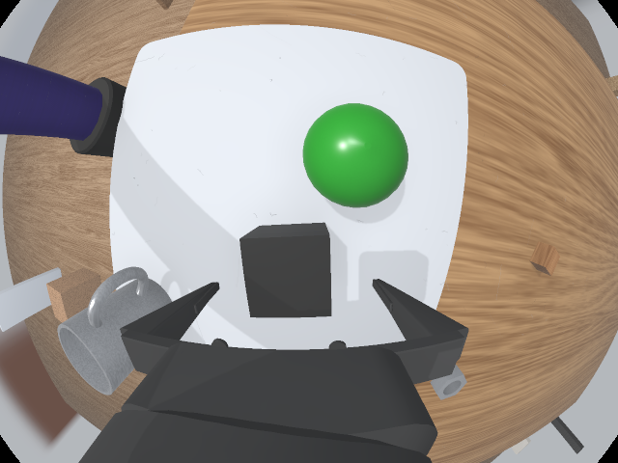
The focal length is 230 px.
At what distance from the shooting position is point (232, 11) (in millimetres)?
144

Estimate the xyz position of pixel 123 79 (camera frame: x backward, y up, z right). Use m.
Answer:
(-0.923, 1.002, -1.225)

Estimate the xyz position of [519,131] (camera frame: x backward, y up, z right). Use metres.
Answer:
(-0.158, 0.108, 0.228)

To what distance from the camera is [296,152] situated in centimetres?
17.0

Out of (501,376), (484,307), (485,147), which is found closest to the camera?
(485,147)

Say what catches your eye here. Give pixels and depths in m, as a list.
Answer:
- cube (288, 270): 0.132 m
- nut (452, 387): 0.199 m
- mug (108, 326): 0.114 m
- ball (355, 155): 0.107 m

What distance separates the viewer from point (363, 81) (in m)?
0.158

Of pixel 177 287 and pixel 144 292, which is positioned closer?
pixel 144 292

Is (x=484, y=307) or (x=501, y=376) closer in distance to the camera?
(x=484, y=307)

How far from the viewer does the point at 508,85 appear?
0.149m

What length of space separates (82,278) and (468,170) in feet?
6.408

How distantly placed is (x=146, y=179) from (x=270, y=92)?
138mm

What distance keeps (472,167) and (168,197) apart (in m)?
0.277

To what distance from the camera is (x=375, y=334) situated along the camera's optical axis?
197 millimetres

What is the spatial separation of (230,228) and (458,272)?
0.211 m

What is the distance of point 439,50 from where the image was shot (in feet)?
0.487

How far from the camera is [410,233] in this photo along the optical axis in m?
0.180

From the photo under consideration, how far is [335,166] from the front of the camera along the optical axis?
11.3cm
